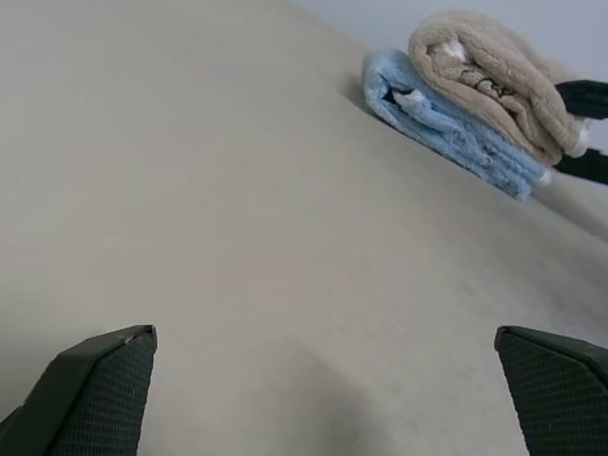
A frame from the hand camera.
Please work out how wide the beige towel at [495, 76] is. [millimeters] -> about 59 mm
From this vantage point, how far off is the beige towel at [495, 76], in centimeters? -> about 33.5 cm
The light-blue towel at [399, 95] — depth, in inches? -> about 14.9 in
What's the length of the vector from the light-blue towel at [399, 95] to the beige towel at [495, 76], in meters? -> about 0.069 m
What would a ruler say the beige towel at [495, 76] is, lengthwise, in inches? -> about 5.1 in
